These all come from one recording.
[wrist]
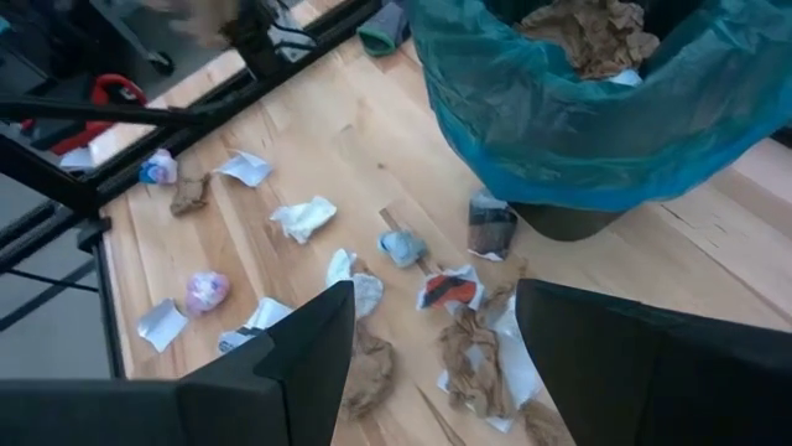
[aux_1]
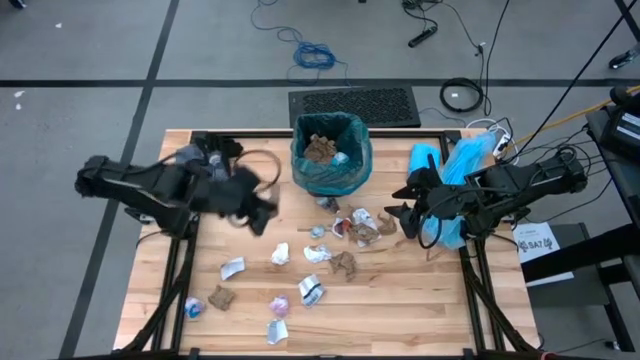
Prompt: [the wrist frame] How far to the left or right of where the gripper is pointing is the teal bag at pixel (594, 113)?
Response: Right 8.8 centimetres

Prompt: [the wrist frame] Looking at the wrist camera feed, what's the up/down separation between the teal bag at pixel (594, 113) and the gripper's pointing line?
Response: Up 3.9 centimetres

